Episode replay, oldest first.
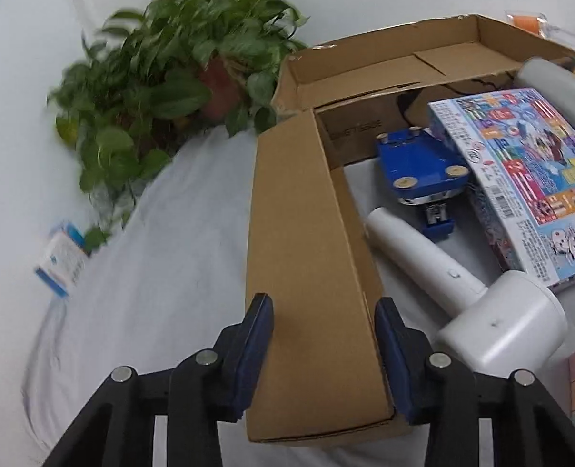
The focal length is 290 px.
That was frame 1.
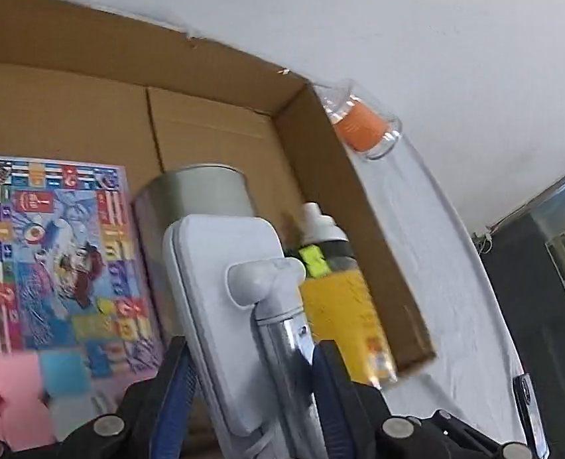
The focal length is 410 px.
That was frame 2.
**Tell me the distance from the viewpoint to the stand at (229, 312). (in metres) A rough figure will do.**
0.13 m

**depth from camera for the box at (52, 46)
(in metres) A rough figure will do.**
0.30 m

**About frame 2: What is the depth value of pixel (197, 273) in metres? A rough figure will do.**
0.13 m

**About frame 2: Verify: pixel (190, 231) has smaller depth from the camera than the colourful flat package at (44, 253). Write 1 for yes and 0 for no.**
1

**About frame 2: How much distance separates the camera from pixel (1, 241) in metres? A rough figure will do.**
0.19 m

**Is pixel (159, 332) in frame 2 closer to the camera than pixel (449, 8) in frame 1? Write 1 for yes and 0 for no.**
1

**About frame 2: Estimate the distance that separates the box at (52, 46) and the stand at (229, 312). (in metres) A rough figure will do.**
0.32 m

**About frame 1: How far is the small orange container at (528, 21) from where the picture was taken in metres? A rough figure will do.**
0.36 m

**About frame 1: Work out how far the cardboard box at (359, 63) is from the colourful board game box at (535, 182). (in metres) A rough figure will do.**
0.50 m

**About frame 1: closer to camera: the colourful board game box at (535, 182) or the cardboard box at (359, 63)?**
The colourful board game box

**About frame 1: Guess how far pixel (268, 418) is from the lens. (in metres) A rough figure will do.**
0.09 m

